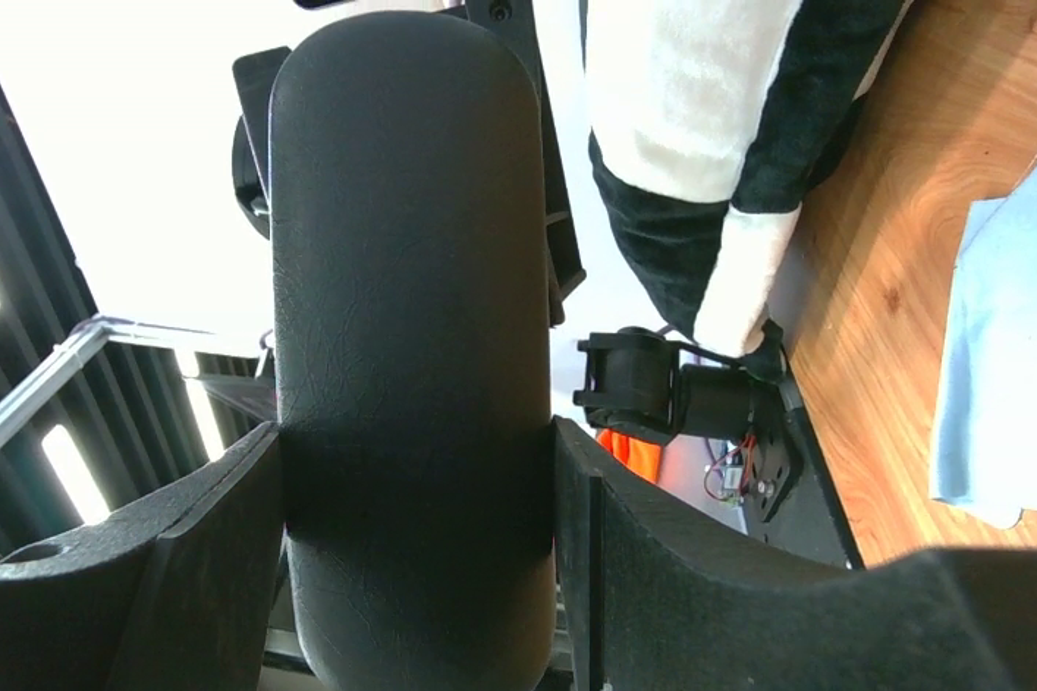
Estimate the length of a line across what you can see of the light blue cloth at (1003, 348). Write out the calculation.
True size ≈ 13.8 cm
Endpoints: (1003, 198), (1003, 527)
Size in the image = 527 − 198 = 329 px
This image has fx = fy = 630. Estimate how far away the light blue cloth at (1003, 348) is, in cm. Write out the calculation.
Distance from the camera = focal length × true size ÷ size in the image = 630 × 13.8 ÷ 329 = 26.4 cm
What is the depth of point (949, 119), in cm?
32.5
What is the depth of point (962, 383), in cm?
28.3
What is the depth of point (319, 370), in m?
0.125
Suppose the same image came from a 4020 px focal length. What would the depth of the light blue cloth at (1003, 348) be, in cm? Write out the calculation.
Distance from the camera = focal length × true size ÷ size in the image = 4020 × 13.8 ÷ 329 = 168.6 cm
